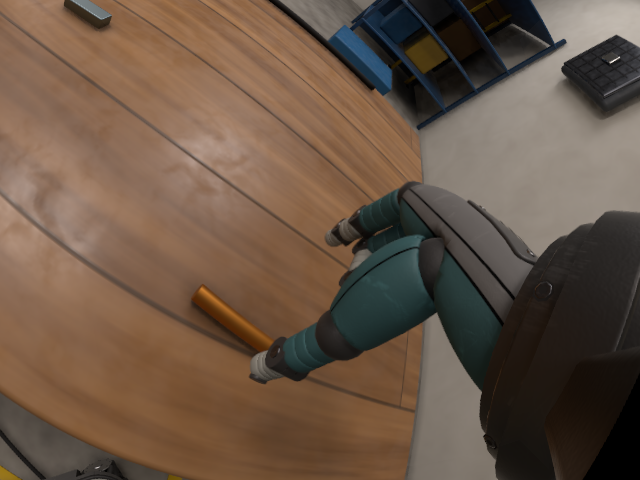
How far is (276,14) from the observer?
1.622 ft

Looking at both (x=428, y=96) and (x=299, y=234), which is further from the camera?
(x=428, y=96)

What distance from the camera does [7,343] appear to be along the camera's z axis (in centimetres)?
10.6

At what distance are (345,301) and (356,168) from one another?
0.39 metres

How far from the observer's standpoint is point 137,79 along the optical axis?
23.8 cm

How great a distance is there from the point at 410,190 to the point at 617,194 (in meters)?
2.22

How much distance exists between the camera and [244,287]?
252 mm

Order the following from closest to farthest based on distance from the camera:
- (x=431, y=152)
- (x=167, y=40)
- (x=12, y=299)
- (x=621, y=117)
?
(x=12, y=299) → (x=167, y=40) → (x=621, y=117) → (x=431, y=152)

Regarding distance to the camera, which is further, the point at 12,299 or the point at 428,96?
the point at 428,96

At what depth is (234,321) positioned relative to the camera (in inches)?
8.57

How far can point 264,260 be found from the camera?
10.89 inches

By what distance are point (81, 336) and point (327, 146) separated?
0.38 metres

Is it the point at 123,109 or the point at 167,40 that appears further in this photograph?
the point at 167,40

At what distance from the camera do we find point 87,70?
198 millimetres

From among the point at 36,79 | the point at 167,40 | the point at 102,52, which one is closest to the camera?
the point at 36,79

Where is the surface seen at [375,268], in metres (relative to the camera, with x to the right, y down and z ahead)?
(0.015, 0.008, 0.081)

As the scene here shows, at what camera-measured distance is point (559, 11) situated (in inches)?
92.53

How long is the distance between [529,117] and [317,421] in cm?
310.1

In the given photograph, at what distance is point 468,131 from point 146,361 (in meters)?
3.44

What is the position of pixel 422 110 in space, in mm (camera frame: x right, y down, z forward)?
(1524, -1925, 3933)

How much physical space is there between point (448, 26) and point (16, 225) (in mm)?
4769

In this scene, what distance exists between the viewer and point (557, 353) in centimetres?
2.9

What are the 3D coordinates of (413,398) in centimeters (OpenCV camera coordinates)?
(12.7, 21.6, 35.0)
